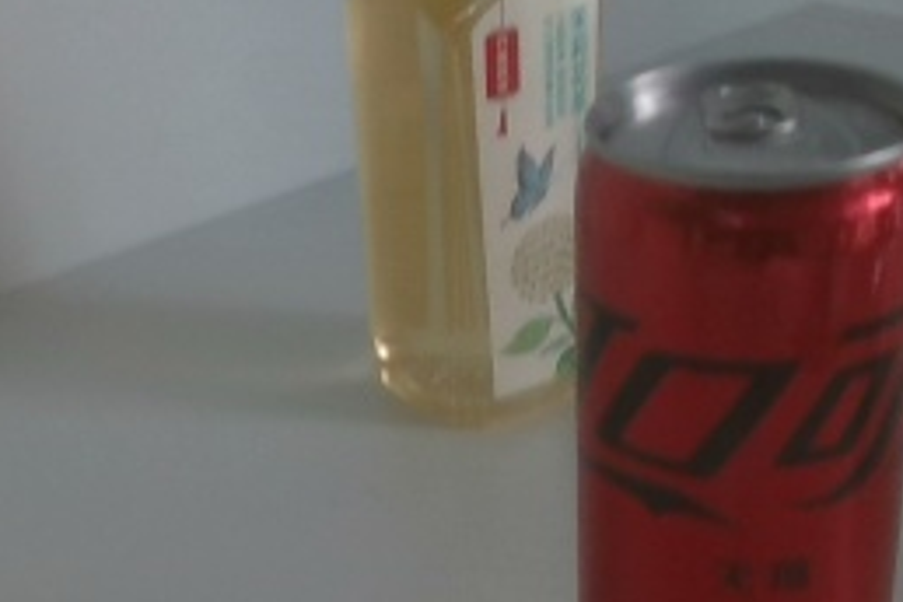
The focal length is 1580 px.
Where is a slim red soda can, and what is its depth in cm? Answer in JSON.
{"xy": [757, 159], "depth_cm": 25.0}
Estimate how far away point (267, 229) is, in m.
0.651
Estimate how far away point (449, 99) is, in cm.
43.8
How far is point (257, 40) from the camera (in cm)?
64.5
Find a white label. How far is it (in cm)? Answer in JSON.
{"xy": [540, 22], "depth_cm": 43.2}
